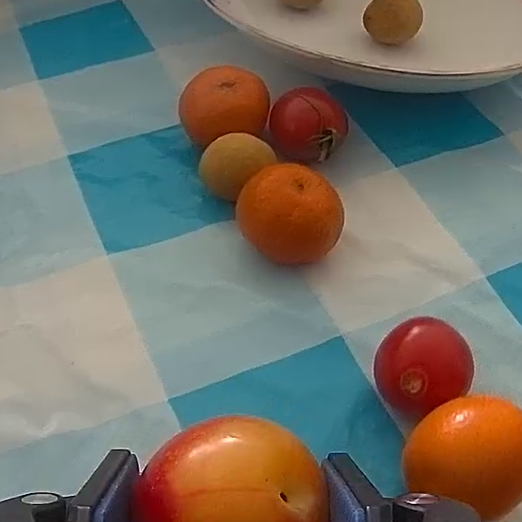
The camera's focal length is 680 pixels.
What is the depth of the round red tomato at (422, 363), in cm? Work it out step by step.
Physical size ~ 2.7 cm
Endpoints: (376, 390), (465, 339)
Size in pixels = sqrt((465 - 376)**2 + (390 - 339)**2) = 103 px
Depth = focal length * physical size / size in pixels = 680 * 2.7 / 103 = 17.8 cm
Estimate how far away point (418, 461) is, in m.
0.150
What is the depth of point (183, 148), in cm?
24.2
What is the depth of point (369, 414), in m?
0.180
